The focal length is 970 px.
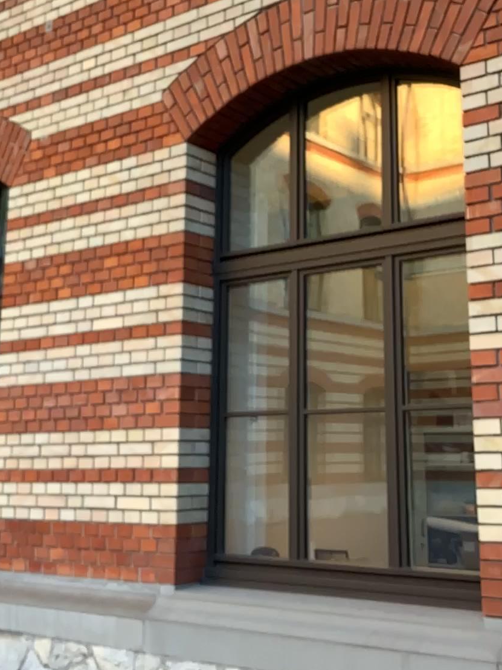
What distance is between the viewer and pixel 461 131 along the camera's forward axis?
420 cm

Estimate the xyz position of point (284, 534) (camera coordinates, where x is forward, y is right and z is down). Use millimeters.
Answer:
(4893, 169, 987)

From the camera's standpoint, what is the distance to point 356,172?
4878mm

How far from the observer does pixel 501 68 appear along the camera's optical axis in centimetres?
410

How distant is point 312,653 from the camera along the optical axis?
4319mm

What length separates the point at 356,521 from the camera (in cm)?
473

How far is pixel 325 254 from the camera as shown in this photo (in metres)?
4.86

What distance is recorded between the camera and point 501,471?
3.94 meters

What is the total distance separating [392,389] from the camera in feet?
15.2

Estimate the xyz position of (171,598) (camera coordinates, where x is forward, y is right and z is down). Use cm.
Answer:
(493, -39, 129)

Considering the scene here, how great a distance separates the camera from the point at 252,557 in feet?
16.2
